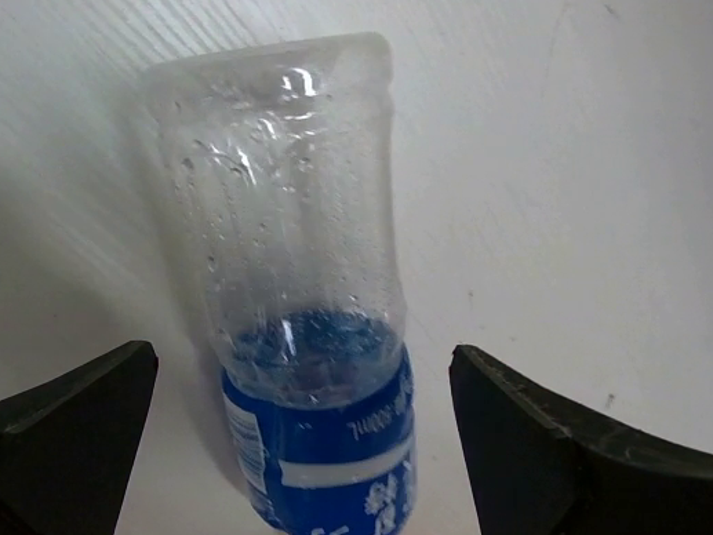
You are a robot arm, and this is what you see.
Q: Give the depth of the blue label relative to the camera. (Use "can't see it" if it's out of view.)
A: 15.6 centimetres
